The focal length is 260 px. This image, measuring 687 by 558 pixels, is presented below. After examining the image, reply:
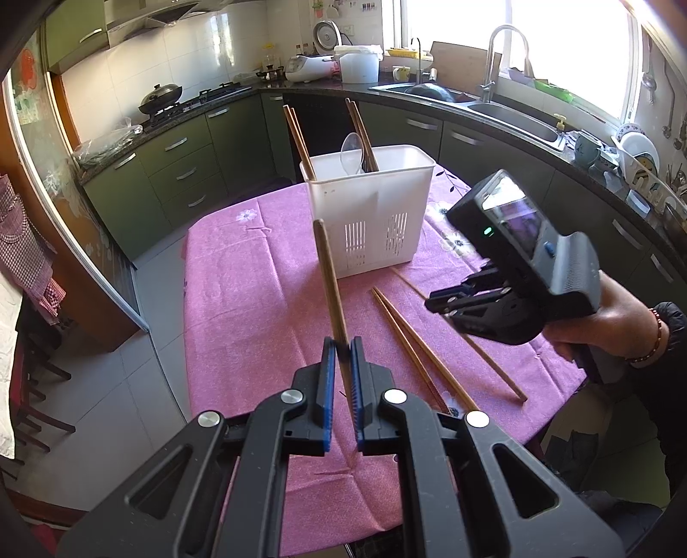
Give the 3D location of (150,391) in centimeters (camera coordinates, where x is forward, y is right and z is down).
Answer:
(93.6, -90.7, 52.4)

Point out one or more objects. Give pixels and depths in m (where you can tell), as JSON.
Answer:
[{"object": "white slotted utensil holder", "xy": [369, 215], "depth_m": 0.287}, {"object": "pink tablecloth", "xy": [258, 301], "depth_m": 0.351}, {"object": "dark chopstick", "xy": [329, 275], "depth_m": 0.137}, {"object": "clear spoon", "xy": [352, 148]}, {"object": "sink", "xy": [507, 112], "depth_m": 0.806}]

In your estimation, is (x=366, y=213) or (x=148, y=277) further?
(x=148, y=277)

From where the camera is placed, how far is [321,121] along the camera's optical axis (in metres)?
1.165

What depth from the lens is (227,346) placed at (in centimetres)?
30.8

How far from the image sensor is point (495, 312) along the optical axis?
17.2 cm

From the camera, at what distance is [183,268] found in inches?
56.19

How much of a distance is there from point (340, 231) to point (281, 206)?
0.243 m

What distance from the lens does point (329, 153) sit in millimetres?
1297

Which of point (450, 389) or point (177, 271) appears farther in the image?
point (177, 271)

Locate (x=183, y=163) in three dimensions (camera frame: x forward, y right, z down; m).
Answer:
(1.317, -0.981, -0.732)

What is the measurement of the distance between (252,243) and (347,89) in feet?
3.156

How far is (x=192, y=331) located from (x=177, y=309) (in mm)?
1135

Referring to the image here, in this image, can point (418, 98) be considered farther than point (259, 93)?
No

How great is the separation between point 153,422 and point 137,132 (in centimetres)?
159.7

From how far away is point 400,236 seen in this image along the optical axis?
330mm

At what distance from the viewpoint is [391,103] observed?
2.675 feet

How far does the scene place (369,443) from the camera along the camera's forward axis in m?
0.067
